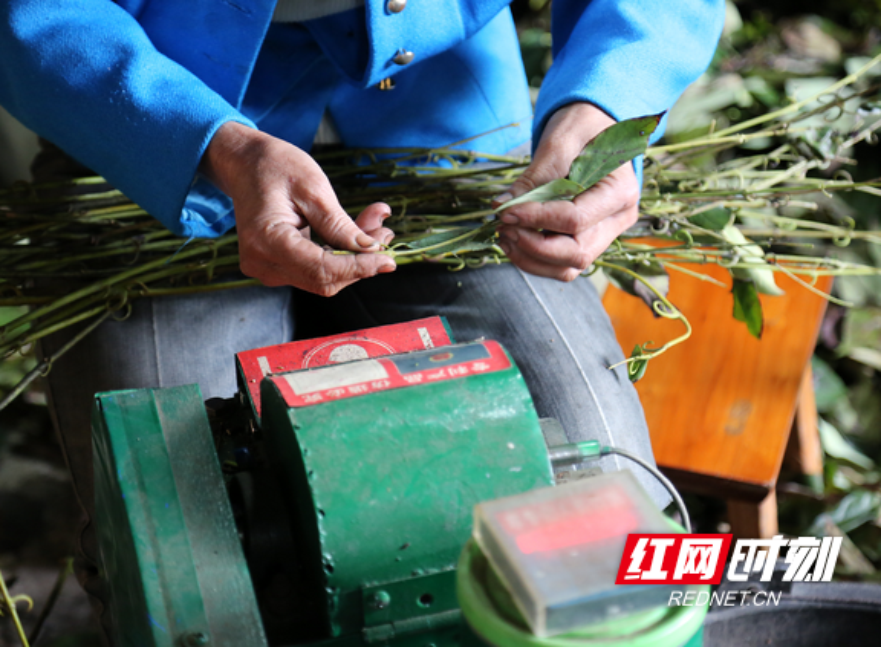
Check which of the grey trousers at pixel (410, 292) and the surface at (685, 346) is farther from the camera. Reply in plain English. Between the grey trousers at pixel (410, 292) and the surface at (685, 346), the more distant from the lens is the surface at (685, 346).
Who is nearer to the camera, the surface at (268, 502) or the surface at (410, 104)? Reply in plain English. Between the surface at (410, 104) and the surface at (268, 502), the nearer to the camera turns out to be the surface at (268, 502).
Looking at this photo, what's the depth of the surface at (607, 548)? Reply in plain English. In this image, the depth of the surface at (607, 548) is roughly 0.587 m.
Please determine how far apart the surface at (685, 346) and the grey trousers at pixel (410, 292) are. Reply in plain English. The distance from the surface at (685, 346) to the grey trousers at pixel (410, 292) is 0.376 m.
